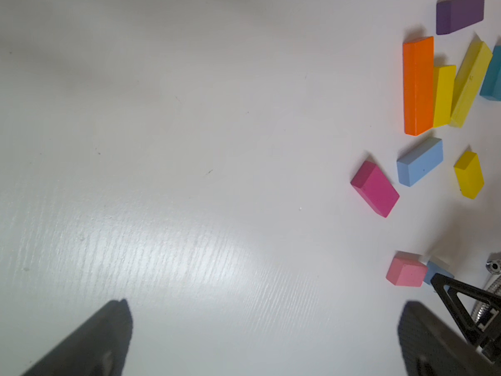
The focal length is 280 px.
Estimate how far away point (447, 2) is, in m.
0.277
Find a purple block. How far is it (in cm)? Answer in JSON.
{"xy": [459, 11], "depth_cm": 28.2}
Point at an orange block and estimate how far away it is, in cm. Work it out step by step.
Pixel: (417, 51)
Opposite edges: (418, 40), (419, 134)
Apparent size = sqrt((419 - 418)^2 + (134 - 40)^2) = 94 px
Actual size: about 8.9 cm
Distance = focal length * actual size / apparent size = 280 * 8.9 / 94 = 26.5 cm
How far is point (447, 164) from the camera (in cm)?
36.4
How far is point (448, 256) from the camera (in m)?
0.425
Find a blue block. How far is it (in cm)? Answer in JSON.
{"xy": [420, 161], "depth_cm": 30.9}
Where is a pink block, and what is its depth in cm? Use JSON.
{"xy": [370, 181], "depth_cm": 27.9}
